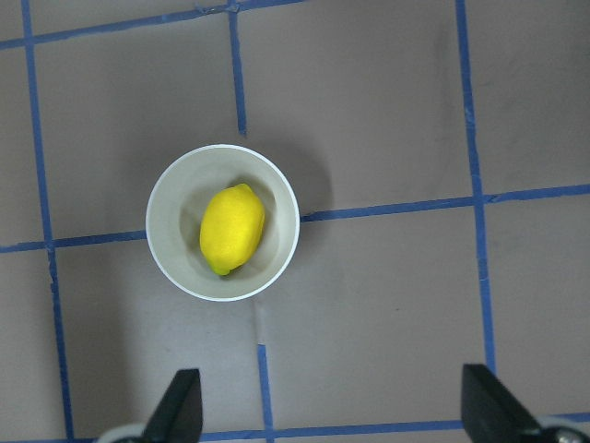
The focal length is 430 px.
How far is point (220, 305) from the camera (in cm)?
48.8
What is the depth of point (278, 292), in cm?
48.1
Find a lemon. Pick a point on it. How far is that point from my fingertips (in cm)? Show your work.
Where the fingertips would meet: at (328, 376), depth ≈ 16.0 cm
Lemon: at (232, 223), depth ≈ 42.1 cm
Forward = object depth - fingertip depth = 42.1 - 16.0 = 26.1 cm
Right of the fingertips ≈ -7.5 cm
Down from the fingertips ≈ -5.5 cm
Straight-line distance = √(forward² + right² + down²) = √(26.1² + (-7.5)² + (-5.5)²) = 27.7 cm
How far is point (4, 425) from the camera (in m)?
0.52
